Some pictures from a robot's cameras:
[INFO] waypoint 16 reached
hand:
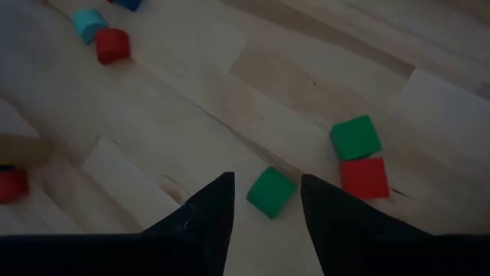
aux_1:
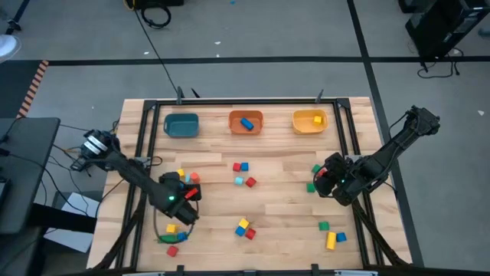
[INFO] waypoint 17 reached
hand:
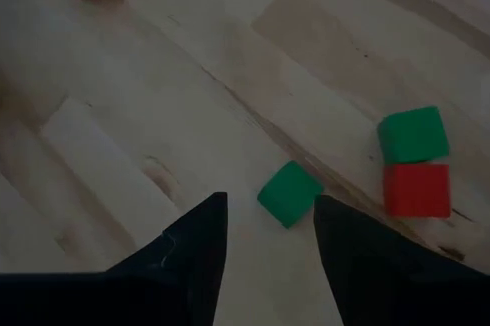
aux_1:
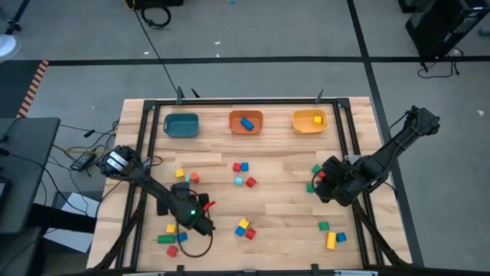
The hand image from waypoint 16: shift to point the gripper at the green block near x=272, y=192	1cm to the right / 6cm down
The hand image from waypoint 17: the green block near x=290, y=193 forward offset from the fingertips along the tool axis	9cm
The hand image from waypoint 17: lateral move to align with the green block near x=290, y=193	2cm to the right
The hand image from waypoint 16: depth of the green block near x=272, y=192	22cm
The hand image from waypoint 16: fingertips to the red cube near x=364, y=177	11cm
